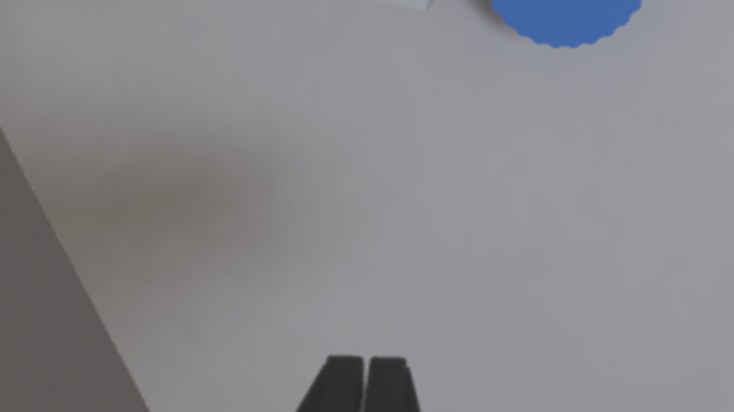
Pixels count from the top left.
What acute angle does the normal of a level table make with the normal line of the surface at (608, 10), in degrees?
0
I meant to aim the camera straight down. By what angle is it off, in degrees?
22
